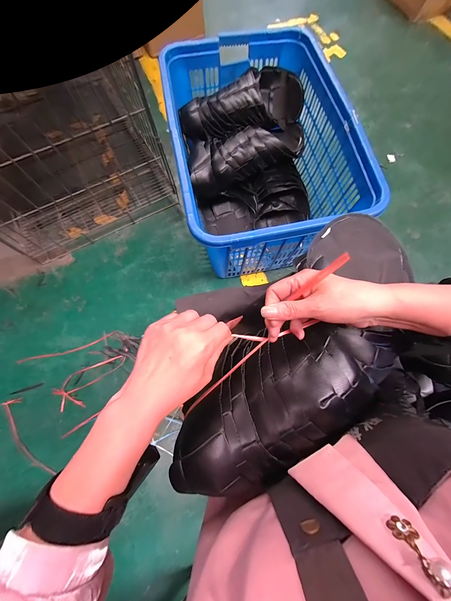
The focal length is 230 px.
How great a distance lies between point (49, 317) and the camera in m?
0.843

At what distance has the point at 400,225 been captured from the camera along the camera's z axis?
0.961 metres

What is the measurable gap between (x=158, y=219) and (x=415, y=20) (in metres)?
2.060

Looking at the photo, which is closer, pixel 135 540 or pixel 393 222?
pixel 135 540

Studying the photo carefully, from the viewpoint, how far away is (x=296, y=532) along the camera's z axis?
192 millimetres

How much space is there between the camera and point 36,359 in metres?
0.785

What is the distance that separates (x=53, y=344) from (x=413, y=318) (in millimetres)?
1020

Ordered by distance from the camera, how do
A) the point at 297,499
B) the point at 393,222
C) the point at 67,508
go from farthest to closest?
the point at 393,222 → the point at 297,499 → the point at 67,508

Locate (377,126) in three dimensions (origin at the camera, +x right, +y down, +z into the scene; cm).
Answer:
(73.0, -83.5, 112.0)

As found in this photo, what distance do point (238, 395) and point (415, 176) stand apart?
1.348 meters

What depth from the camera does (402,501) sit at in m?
0.177

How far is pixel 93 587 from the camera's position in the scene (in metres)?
0.188

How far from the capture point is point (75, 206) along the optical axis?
94.0 centimetres

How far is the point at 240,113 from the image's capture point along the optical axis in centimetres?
80.8

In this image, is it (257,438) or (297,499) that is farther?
(257,438)

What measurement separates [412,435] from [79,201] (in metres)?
1.172

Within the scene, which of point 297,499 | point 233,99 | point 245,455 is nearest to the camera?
point 297,499

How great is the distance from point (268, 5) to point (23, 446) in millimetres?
2768

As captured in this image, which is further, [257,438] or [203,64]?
[203,64]

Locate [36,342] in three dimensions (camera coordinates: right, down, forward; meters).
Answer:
(-0.680, 0.152, 0.843)

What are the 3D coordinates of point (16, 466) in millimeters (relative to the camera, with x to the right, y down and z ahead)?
(-651, 516, 727)

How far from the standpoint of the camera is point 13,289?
2.949 ft

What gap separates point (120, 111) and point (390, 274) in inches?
53.03
